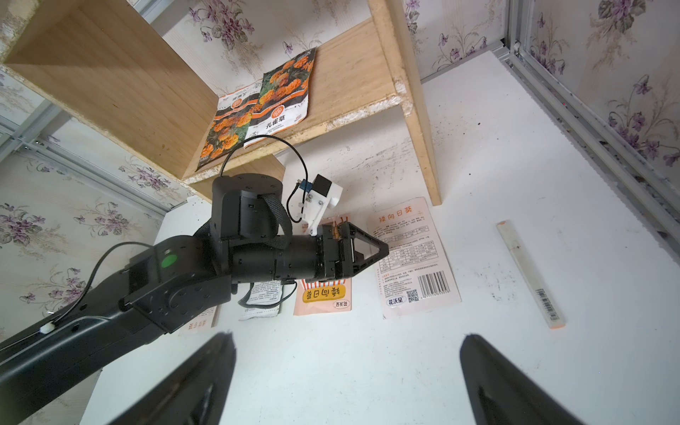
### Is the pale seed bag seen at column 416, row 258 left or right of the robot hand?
Right

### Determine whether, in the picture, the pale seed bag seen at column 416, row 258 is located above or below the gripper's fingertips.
Above

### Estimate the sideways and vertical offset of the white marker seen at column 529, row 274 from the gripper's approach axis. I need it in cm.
Right by 23.2 cm, down by 11.1 cm

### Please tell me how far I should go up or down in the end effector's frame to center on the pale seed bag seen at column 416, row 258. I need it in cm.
Down by 14.1 cm

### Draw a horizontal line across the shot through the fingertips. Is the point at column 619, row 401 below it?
Yes

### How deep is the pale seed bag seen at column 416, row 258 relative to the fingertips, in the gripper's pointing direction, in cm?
24.3 cm

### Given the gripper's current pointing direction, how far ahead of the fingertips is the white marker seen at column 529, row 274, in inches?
6.8 in

